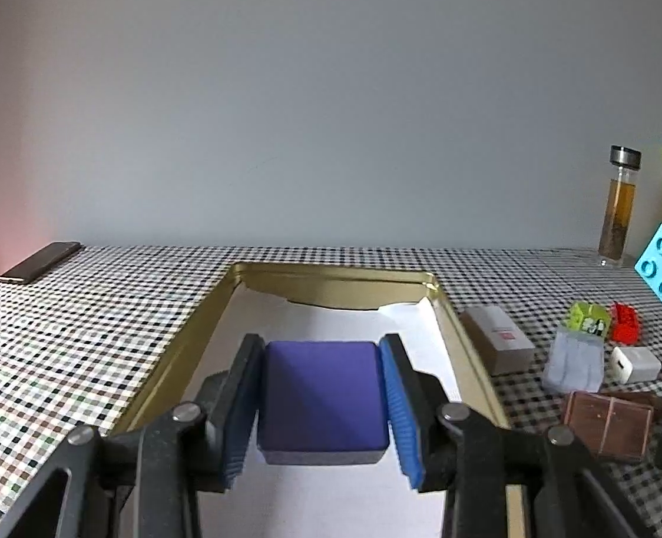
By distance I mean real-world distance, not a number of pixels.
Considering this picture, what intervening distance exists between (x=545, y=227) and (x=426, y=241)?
24.0cm

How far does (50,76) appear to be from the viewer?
43.4 cm

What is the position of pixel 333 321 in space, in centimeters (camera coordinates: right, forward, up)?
(0.2, 34.0, -5.0)

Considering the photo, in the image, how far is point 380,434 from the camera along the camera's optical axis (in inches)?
3.67

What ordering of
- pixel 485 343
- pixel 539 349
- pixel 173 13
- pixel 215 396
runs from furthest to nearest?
pixel 173 13 → pixel 539 349 → pixel 485 343 → pixel 215 396

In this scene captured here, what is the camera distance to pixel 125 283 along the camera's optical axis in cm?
40.5

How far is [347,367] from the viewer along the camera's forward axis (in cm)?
10.6

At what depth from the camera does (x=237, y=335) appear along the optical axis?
0.979 ft

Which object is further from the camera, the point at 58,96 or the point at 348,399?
the point at 58,96

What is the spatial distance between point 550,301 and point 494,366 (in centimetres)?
19.6

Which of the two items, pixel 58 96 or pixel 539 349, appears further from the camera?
pixel 58 96

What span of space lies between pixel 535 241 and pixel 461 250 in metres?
0.165

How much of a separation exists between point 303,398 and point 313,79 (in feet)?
1.626

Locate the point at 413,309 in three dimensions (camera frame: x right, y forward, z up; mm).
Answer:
(81, 346, -40)

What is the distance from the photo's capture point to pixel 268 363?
106 mm

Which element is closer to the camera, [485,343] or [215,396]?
[215,396]

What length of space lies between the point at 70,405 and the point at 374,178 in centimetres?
49.0

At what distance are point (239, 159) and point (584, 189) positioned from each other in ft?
2.068

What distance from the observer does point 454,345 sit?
247 millimetres

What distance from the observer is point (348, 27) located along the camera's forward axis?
450 millimetres

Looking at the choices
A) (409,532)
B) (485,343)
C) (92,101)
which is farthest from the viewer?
(92,101)

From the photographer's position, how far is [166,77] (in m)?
0.463

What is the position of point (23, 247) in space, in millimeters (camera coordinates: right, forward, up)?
(-641, 547, 36)
